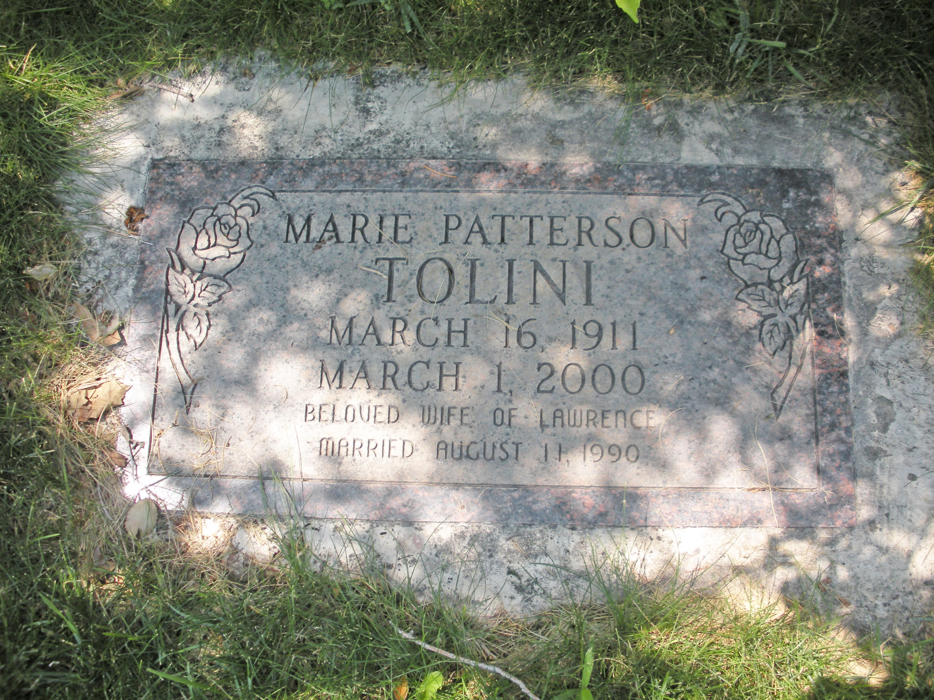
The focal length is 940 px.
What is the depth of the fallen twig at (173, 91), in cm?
86.0
